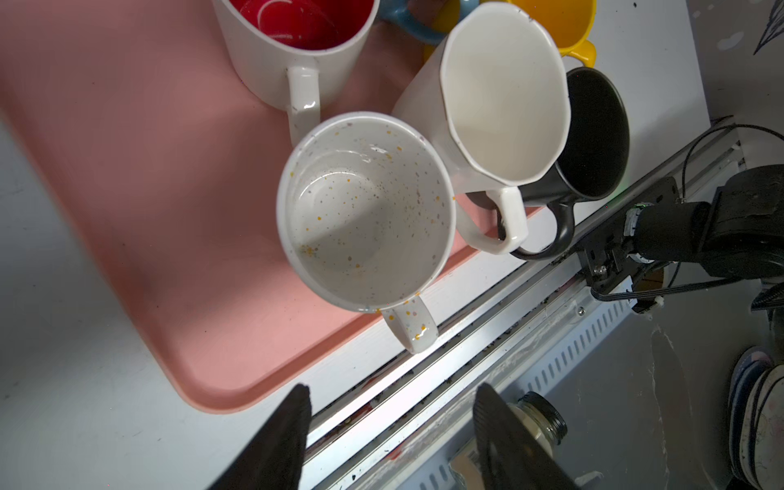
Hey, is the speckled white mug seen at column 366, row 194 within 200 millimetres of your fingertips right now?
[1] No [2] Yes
2
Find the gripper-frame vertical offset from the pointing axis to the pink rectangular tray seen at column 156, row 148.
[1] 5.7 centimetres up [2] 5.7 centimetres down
1
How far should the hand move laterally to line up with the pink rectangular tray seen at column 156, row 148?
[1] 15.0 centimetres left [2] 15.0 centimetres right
1
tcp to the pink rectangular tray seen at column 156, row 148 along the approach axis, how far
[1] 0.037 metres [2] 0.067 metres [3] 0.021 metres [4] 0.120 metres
4
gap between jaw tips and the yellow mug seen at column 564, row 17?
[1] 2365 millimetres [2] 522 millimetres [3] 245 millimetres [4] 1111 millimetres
3
